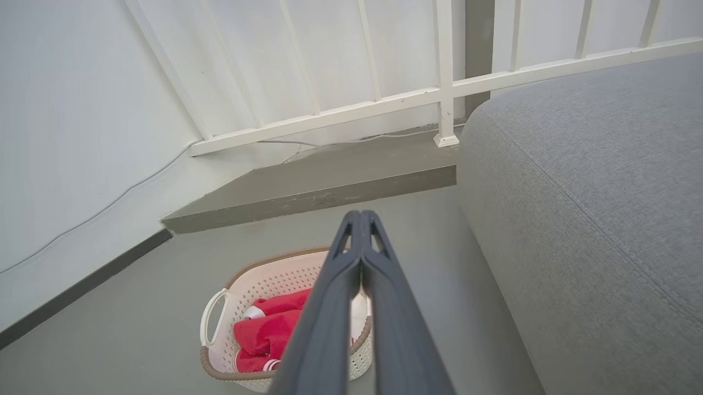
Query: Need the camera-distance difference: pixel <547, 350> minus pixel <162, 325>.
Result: -14.8in
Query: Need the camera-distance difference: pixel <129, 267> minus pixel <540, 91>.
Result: 18.2in
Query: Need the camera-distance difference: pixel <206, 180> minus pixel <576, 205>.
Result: 29.1in
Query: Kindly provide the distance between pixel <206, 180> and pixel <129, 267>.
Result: 15.3in
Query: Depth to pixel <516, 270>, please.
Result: 13.7in
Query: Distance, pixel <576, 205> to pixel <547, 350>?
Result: 6.5in
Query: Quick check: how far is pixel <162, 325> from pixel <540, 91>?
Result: 38.0in
